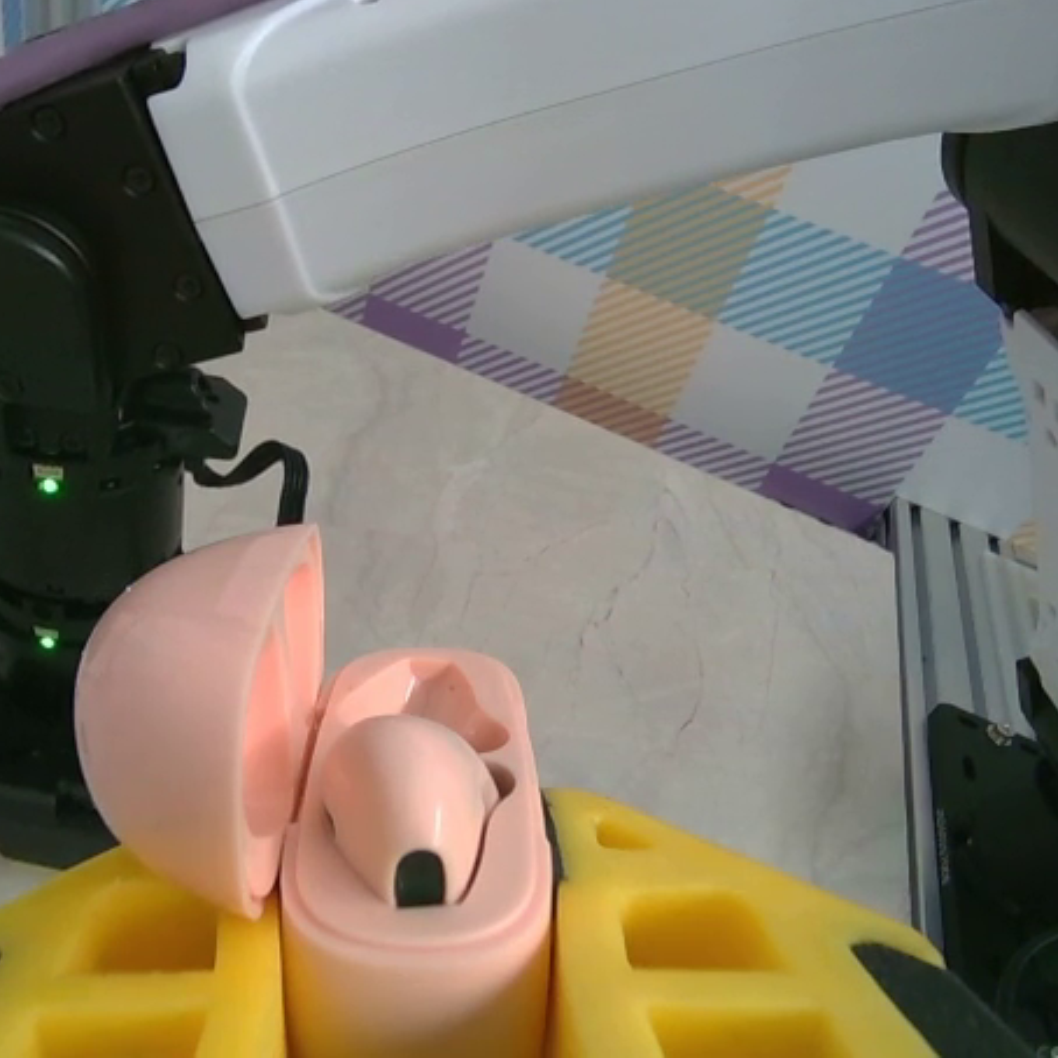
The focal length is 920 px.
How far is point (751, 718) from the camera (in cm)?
48.2
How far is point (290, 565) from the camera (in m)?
0.078
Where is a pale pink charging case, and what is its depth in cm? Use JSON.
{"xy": [411, 930], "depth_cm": 5.9}
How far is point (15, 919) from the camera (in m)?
0.063
